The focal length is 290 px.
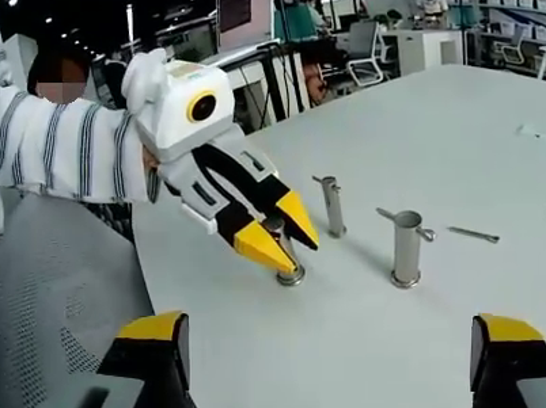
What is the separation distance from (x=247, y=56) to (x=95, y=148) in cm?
46.3

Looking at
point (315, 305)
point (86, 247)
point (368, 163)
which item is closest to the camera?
point (315, 305)

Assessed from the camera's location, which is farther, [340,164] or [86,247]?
[340,164]

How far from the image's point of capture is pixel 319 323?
0.20 metres

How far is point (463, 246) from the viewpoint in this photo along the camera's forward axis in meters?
0.22

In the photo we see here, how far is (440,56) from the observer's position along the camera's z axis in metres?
2.77

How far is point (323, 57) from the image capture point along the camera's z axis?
2.12 metres

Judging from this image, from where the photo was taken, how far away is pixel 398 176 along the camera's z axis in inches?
13.27

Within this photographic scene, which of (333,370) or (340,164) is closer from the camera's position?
(333,370)

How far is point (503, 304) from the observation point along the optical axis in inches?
6.22

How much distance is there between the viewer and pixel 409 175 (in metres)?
0.33

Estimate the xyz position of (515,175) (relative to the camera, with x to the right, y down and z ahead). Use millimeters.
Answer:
(303, -34, 268)

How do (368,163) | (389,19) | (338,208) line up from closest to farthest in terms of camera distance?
(338,208) < (368,163) < (389,19)

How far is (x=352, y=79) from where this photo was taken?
7.161 feet

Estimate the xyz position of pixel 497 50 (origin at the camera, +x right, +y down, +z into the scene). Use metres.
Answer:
(3.374, -2.386, 2.950)

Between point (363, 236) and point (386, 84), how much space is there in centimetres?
62.7

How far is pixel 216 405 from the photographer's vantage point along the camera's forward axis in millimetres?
166

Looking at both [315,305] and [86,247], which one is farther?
[86,247]

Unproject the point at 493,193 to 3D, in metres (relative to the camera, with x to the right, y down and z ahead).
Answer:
(0.249, -0.010, 0.258)

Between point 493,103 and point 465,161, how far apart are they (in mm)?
315

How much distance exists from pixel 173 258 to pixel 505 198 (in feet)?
1.27

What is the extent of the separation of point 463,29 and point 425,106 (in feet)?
12.21

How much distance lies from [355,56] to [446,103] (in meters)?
2.06
